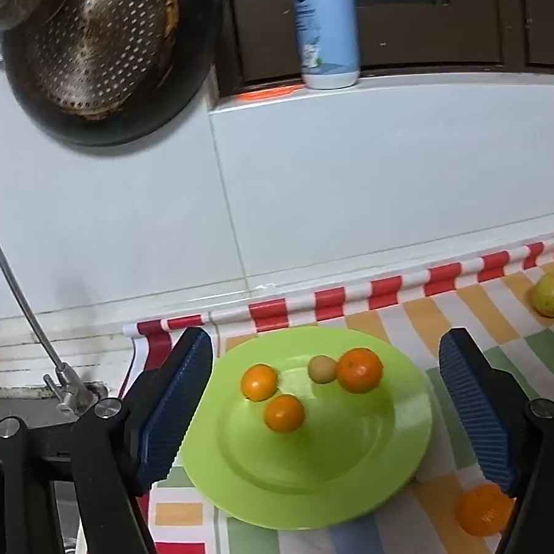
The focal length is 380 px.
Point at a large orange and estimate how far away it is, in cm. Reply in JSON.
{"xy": [359, 368], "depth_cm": 31.7}
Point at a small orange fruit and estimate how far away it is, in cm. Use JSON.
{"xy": [259, 381], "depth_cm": 32.0}
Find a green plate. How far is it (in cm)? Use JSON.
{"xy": [355, 451], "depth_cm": 27.2}
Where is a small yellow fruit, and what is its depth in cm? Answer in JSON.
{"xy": [551, 295], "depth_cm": 36.5}
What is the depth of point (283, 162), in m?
0.374
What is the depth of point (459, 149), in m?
0.405
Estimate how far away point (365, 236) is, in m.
0.430
